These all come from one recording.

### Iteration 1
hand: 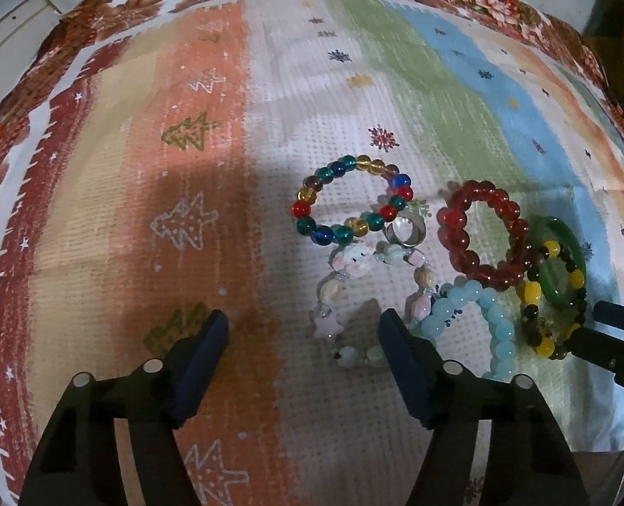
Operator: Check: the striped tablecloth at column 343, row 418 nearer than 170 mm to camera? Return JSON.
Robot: {"value": true}
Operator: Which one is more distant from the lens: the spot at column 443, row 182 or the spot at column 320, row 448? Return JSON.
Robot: {"value": "spot at column 443, row 182"}
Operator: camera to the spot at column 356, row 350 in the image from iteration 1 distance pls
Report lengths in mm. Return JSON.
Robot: {"value_mm": 117}

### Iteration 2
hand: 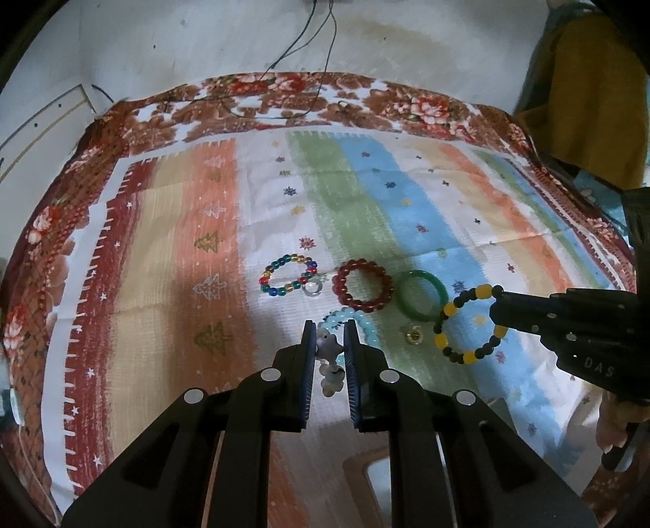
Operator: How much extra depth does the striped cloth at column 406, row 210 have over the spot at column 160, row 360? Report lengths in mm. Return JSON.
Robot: {"value_mm": 201}
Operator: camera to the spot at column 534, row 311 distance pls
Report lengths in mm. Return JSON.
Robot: {"value_mm": 119}

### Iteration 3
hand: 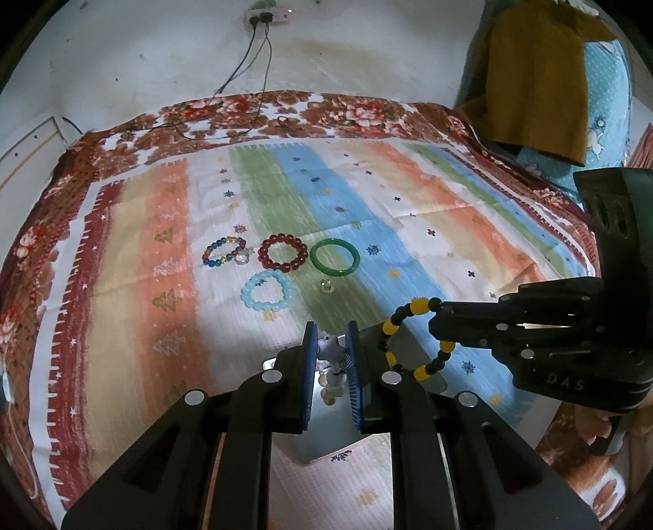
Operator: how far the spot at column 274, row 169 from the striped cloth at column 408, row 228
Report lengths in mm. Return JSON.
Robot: {"value_mm": 331}
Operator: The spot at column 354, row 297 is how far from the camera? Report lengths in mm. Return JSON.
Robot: {"value_mm": 336}
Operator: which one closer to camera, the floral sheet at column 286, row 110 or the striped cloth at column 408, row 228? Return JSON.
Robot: {"value": "striped cloth"}
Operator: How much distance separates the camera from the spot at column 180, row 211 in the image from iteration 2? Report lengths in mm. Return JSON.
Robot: {"value_mm": 335}
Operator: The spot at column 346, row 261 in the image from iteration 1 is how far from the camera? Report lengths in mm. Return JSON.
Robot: {"value_mm": 133}
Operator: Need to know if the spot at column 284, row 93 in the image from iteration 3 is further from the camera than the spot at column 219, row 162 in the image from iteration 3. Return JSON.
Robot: {"value": true}
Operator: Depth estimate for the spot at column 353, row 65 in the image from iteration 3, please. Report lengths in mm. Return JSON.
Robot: {"value_mm": 875}
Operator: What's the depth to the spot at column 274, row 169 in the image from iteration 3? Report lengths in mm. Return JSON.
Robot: {"value_mm": 544}
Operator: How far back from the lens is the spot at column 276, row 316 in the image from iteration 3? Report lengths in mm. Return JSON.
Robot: {"value_mm": 297}
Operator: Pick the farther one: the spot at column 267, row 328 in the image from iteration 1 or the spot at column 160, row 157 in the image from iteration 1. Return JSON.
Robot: {"value": "spot at column 160, row 157 in the image from iteration 1"}
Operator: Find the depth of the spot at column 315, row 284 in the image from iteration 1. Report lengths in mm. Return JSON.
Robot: {"value_mm": 129}
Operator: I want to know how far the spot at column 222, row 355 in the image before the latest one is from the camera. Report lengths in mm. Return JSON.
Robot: {"value_mm": 223}
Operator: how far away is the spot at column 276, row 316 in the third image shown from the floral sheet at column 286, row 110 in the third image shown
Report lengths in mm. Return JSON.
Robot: {"value_mm": 859}
